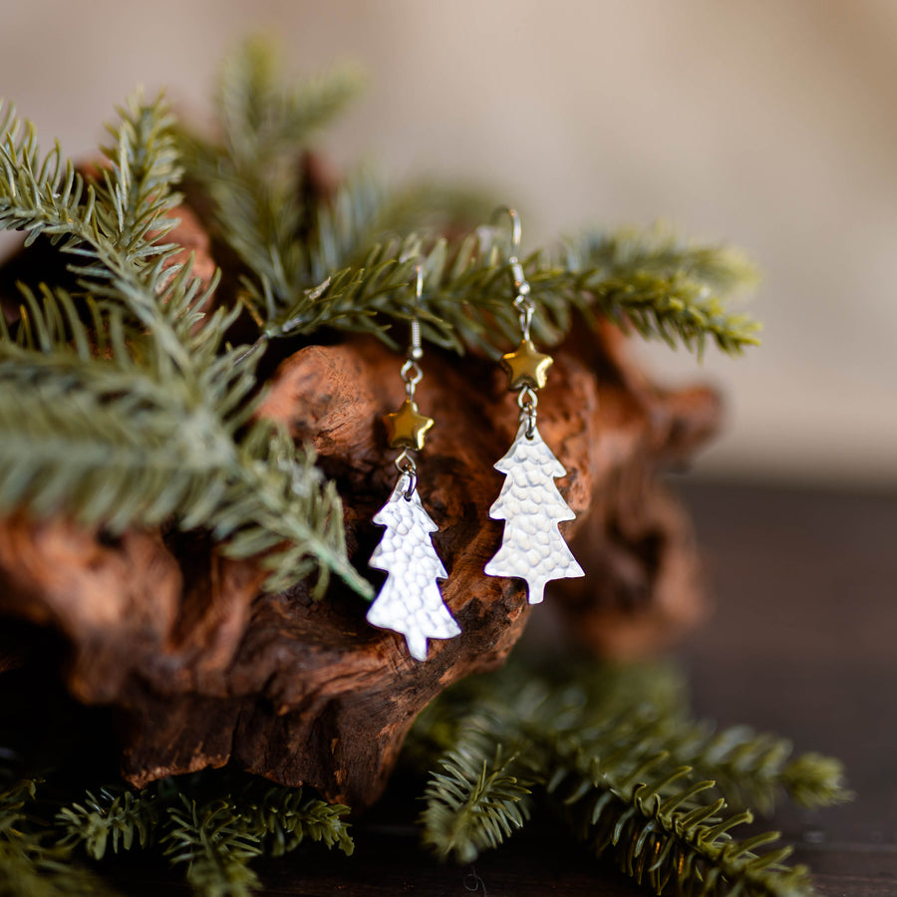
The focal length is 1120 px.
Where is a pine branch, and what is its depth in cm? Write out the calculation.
Location: (489, 297)
Endpoints: (266, 297), (752, 325)
Size in pixels = √((752 − 266)² + (325 − 297)²) = 487 px
Physical size ≈ 7.2 cm
Depth = focal length × physical size ÷ size in pixels = 1120 × 7.2 ÷ 487 = 16.6 cm
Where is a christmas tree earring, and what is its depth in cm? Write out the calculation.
Location: (529, 465)
Endpoints: (511, 208), (535, 603)
Size in pixels = √((535 − 511)² + (603 − 208)²) = 396 px
Physical size ≈ 5.4 cm
Depth = focal length × physical size ÷ size in pixels = 1120 × 5.4 ÷ 396 = 15.3 cm
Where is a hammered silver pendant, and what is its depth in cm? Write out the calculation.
Location: (409, 573)
Endpoints: (399, 477), (421, 659)
Size in pixels = √((421 − 399)² + (659 − 477)²) = 183 px
Physical size ≈ 2.4 cm
Depth = focal length × physical size ÷ size in pixels = 1120 × 2.4 ÷ 183 = 14.7 cm
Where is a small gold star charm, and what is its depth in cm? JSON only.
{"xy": [526, 366], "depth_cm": 16.0}
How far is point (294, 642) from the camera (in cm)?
14.2
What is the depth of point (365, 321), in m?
0.161
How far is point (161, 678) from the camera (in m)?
0.135
